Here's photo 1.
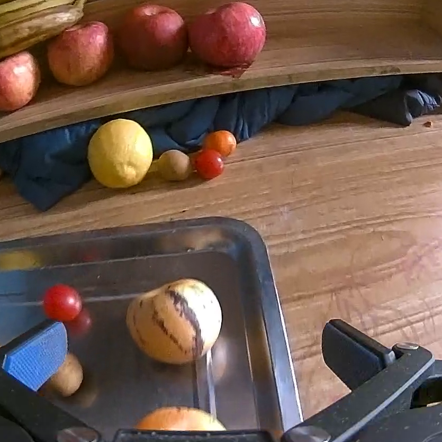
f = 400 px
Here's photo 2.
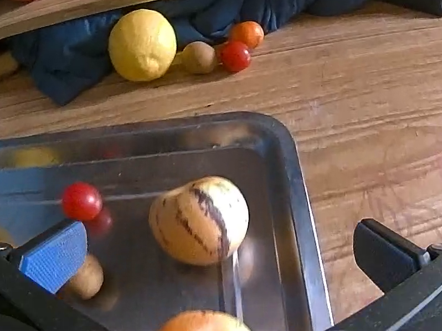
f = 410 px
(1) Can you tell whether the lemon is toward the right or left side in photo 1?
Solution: left
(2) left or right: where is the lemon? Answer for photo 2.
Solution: left
